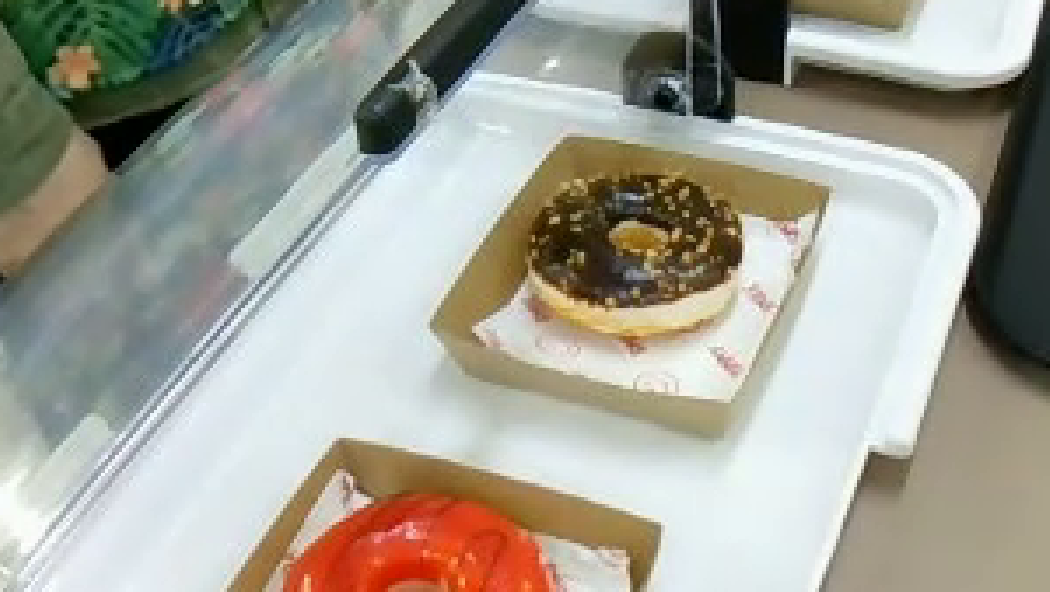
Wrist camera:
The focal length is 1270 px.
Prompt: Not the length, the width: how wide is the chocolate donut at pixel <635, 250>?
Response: 3.6 in

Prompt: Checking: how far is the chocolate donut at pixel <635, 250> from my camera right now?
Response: 21.8 in

